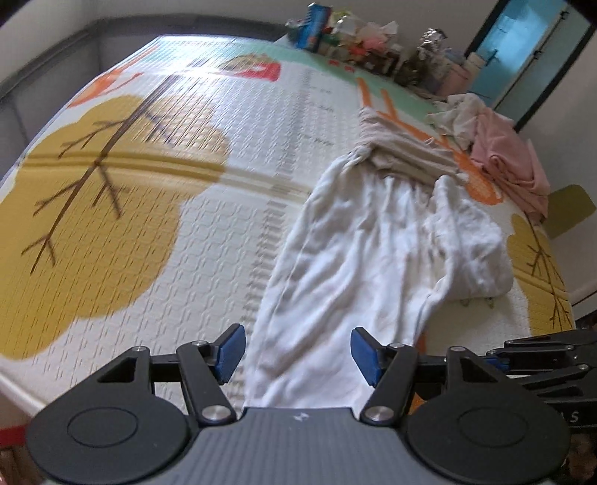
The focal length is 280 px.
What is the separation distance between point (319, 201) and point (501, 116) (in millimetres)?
718

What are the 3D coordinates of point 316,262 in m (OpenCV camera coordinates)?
(0.016, -0.002, 0.263)

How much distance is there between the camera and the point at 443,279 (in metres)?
0.262

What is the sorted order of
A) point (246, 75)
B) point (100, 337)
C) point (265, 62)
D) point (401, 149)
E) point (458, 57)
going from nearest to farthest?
point (100, 337), point (401, 149), point (246, 75), point (265, 62), point (458, 57)

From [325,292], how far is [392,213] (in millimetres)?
144

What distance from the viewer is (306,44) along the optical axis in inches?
23.47

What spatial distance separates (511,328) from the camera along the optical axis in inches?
12.57

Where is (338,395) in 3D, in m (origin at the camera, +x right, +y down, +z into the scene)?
(0.031, 0.103, 0.202)

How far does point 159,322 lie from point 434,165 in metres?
0.406

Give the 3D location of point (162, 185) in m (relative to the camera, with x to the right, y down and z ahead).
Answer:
(-0.150, -0.087, 0.272)

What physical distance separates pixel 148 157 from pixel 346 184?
245 millimetres

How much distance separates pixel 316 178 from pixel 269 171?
59 millimetres

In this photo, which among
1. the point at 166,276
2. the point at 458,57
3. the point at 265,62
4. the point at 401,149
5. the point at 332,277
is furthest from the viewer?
the point at 458,57

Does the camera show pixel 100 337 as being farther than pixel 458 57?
No

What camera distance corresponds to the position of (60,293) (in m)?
0.189

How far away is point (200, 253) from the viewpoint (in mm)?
246

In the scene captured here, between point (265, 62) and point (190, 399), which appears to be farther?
point (265, 62)

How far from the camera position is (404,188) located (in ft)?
1.148

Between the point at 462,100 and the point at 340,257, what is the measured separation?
730 millimetres

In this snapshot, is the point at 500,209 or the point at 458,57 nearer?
the point at 500,209

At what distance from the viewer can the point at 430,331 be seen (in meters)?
0.275

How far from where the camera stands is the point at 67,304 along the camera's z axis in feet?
0.614

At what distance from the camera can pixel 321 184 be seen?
0.982 ft
